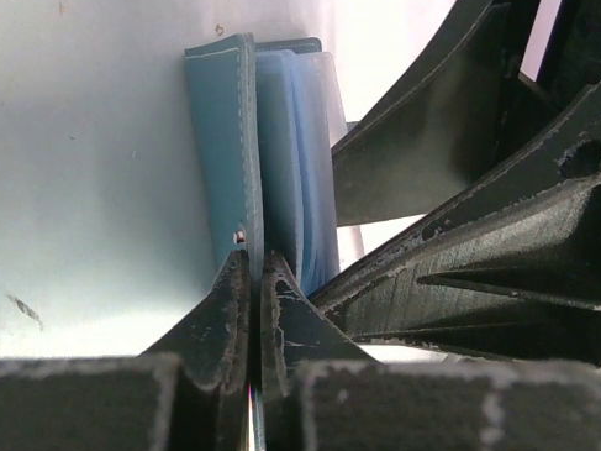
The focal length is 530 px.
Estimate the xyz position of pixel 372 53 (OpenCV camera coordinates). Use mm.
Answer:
(40, -97, 299)

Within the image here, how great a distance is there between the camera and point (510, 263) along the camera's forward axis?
0.140 metres

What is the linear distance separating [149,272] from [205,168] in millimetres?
42

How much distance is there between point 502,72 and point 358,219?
6.7cm

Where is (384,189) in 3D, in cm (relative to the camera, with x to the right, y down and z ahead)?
(2.9, -1.3, 18.7)

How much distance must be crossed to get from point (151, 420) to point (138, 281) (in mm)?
145

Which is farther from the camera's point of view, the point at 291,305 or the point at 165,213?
the point at 165,213

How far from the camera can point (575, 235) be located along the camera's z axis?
0.454ft

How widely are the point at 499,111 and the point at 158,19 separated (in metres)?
0.116

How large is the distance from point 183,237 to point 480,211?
0.334ft

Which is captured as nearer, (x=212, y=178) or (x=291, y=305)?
(x=291, y=305)

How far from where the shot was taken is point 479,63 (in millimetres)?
165

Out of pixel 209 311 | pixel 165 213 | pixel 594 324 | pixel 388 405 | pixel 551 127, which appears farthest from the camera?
pixel 165 213

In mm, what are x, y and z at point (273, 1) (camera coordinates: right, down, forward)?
(-12, -93, 216)

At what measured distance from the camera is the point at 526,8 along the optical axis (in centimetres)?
15.8

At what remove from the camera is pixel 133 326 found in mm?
170

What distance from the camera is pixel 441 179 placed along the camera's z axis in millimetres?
190

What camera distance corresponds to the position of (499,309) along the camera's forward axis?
0.151 m

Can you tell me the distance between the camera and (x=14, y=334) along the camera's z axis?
0.135 m

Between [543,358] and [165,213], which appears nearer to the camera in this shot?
[543,358]

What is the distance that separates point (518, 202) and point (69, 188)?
0.116 metres

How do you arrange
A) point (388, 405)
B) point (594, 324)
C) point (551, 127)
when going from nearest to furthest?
1. point (388, 405)
2. point (551, 127)
3. point (594, 324)

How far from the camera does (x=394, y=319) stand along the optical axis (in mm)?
146
